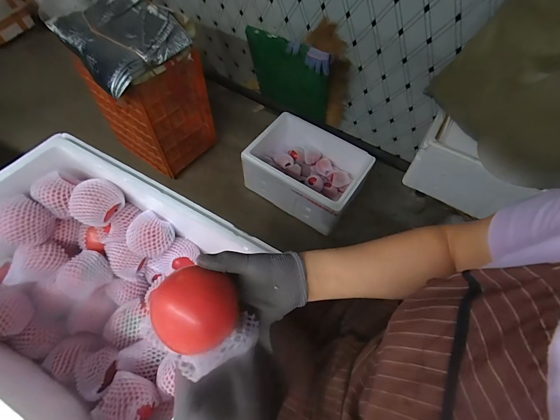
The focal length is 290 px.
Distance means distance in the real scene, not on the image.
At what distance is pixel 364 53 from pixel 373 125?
0.367 m

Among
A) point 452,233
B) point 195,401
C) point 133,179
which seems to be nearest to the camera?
point 195,401

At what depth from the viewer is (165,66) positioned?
44.86 inches

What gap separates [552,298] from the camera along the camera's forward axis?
0.587ft

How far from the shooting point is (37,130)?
1662mm

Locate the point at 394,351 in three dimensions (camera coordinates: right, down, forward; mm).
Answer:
(98, 121, 253)

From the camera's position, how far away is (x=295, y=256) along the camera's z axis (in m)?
0.330

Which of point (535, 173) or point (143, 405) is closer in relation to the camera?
point (143, 405)

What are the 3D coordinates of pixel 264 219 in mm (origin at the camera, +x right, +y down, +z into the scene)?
(-75, 44, 1417)

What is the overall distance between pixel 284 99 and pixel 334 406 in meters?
1.544

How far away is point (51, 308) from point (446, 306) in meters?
0.655

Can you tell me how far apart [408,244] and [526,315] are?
0.176 metres

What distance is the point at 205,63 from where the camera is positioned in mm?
1923

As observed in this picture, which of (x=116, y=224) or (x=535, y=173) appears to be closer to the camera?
(x=116, y=224)

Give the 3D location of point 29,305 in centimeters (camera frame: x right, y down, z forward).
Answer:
(-45.5, 17.3, 53.2)

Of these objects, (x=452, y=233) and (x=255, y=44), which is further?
(x=255, y=44)

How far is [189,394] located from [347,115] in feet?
5.030

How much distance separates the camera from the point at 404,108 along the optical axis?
137.5cm

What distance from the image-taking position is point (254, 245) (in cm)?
46.6

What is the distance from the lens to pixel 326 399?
0.367 m

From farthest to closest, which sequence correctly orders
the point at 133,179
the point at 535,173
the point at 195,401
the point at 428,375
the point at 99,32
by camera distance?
the point at 99,32
the point at 535,173
the point at 133,179
the point at 195,401
the point at 428,375

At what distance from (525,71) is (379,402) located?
0.964m

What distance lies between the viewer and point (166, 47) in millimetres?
1092
